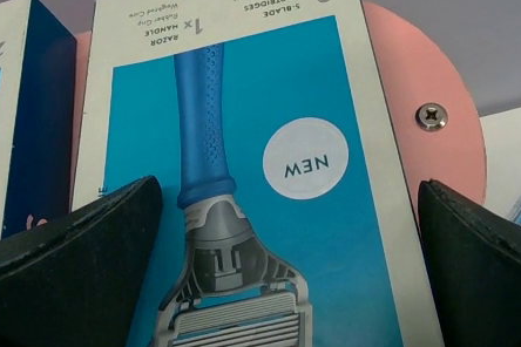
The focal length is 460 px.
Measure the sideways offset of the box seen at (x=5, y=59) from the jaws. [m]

left by 0.122 metres

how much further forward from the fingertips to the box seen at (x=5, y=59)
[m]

approx. 0.062 metres

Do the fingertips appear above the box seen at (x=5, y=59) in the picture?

no

